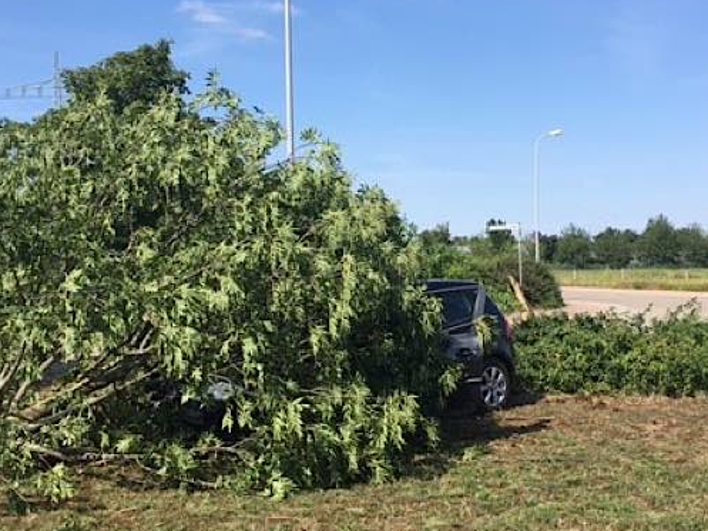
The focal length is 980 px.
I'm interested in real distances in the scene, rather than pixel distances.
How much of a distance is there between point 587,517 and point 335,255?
283 cm

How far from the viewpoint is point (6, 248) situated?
7.32 m

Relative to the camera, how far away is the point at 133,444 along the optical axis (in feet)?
24.3

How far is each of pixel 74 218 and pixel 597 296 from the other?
42.5 meters

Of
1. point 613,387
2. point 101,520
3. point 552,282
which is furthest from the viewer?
point 552,282

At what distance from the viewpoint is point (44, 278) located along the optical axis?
7.36m

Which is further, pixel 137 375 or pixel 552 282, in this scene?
pixel 552 282

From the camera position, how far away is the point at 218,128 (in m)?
8.40

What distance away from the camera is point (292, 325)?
295 inches

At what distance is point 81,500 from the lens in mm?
7056

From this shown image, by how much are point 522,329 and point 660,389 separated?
7.01 ft

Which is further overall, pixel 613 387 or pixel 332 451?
pixel 613 387

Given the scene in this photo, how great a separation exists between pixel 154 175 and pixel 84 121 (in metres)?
0.89

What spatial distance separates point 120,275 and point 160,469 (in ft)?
4.95

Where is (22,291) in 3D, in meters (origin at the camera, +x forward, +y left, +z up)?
(7.37, 2.46, -0.19)

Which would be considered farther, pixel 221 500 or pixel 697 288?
pixel 697 288

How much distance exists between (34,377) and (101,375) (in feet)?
2.30

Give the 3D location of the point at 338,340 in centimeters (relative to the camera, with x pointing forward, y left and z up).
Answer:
(766, 12, -59)

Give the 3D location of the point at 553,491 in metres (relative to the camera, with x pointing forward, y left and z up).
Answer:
(7.14, -1.46, -1.66)

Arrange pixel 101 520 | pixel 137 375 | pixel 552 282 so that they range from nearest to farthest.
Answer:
pixel 101 520, pixel 137 375, pixel 552 282

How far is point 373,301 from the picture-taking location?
25.6ft

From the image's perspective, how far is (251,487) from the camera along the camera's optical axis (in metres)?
7.31

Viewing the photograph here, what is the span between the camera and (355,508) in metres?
6.79
